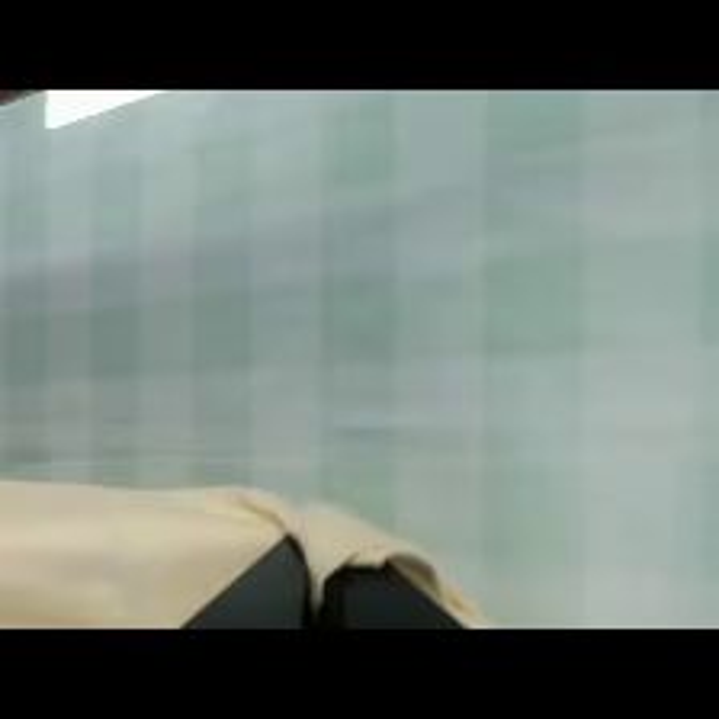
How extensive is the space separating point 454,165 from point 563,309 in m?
0.082

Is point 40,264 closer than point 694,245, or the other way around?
point 694,245

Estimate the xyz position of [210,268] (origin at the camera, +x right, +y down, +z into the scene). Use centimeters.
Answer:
(-5.4, -6.9, 38.7)

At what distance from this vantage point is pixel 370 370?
0.336 meters

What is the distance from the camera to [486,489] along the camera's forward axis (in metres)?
0.306

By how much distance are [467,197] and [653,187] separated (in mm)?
73

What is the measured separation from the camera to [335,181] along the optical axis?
34.8 centimetres

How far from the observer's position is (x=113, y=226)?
1.396 feet

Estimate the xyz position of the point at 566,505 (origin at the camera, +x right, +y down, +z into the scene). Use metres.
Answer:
(0.100, 0.042, 0.289)

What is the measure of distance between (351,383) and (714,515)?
15.5 centimetres

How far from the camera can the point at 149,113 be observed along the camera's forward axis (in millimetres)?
411

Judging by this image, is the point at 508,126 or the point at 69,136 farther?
the point at 69,136

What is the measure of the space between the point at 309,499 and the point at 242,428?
0.052m

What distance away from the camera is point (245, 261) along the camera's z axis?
0.375m

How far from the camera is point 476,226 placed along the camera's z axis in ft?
1.028

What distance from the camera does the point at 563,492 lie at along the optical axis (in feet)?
0.949

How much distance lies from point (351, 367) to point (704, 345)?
144 mm

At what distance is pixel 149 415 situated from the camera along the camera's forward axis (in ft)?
1.338

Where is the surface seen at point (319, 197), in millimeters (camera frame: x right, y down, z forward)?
(3, -97, 353)

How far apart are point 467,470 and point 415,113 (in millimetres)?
161

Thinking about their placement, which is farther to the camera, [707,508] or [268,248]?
[268,248]
